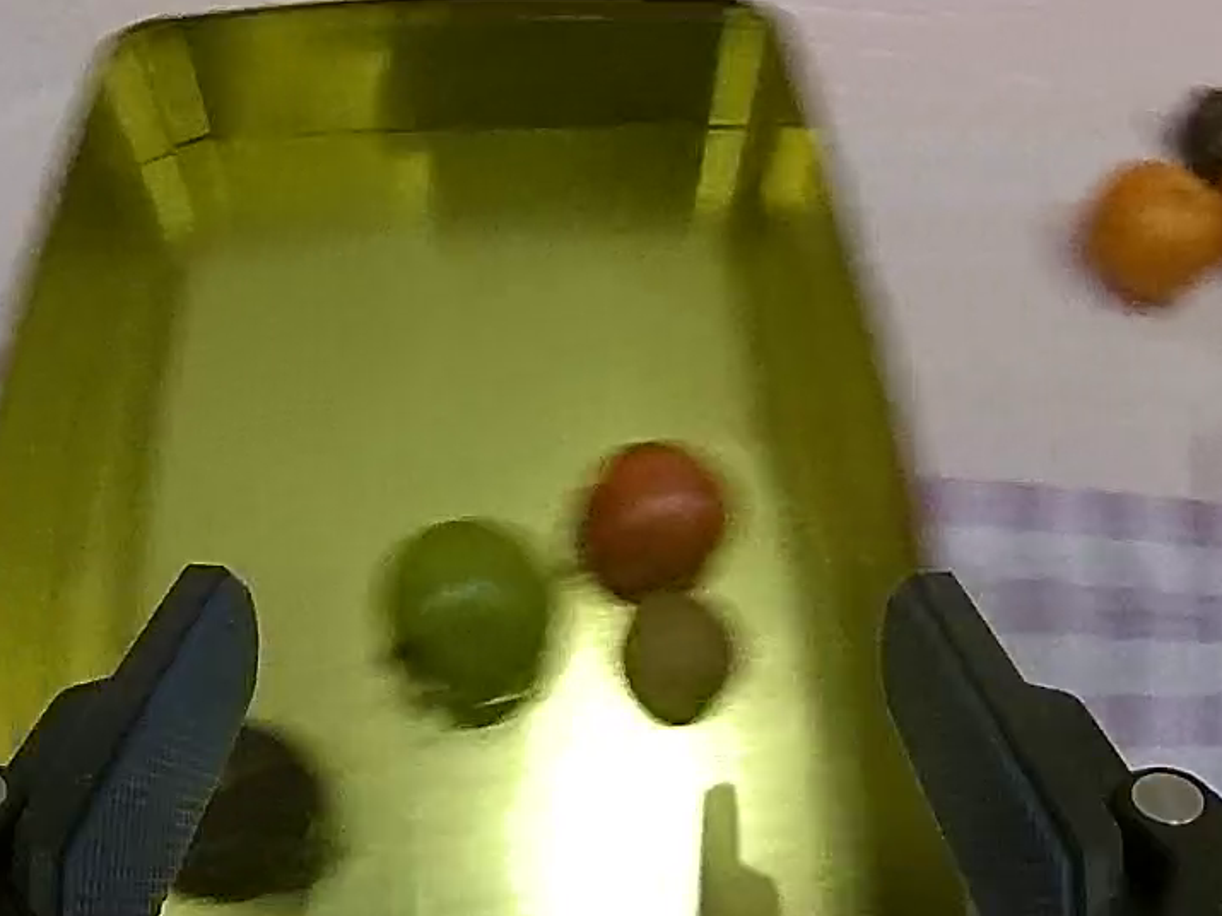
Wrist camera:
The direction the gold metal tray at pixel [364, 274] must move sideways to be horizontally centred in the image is right.
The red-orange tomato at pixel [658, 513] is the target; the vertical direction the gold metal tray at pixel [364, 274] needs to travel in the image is down.
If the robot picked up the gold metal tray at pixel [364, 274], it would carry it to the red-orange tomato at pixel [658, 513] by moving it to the right in the frame.
